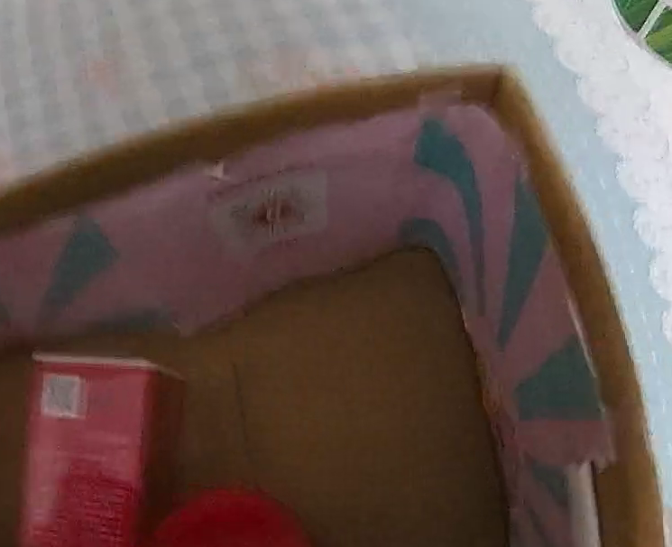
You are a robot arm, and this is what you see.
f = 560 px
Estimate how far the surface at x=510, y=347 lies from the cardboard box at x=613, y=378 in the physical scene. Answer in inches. 2.0 inches.
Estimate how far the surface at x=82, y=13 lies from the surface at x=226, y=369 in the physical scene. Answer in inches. 7.5 inches.
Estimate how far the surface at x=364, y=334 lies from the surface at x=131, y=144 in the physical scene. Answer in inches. 4.3 inches.
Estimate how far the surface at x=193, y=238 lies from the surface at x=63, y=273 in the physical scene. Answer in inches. 1.5 inches.
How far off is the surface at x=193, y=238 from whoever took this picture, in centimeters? 13.6 centimeters.
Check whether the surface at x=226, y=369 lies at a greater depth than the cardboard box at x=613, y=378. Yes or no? Yes.
